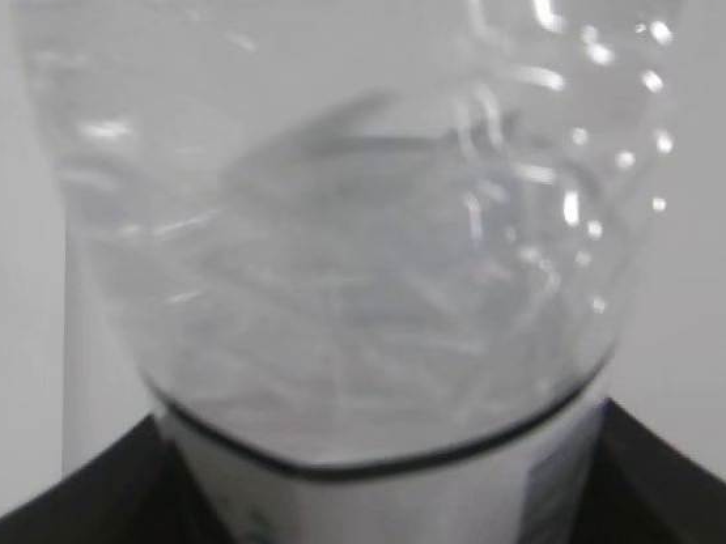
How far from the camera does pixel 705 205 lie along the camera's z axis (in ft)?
1.080

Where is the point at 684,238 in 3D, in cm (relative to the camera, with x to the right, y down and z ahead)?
(16.5, -1.7, 32.4)

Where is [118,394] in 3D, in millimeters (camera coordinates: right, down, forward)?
(-187, 93, 506)

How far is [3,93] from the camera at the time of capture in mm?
528

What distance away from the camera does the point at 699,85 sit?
33.6 cm

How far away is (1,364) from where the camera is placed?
1.534 ft

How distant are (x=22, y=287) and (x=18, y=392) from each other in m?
0.083

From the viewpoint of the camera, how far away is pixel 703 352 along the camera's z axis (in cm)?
32.1

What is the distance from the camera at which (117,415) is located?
505 millimetres

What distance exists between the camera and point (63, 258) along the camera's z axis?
0.549m

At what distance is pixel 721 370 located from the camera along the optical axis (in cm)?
31.8

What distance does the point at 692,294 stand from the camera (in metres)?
0.326

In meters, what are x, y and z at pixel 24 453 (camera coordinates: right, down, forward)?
(-0.240, 0.128, 0.474)
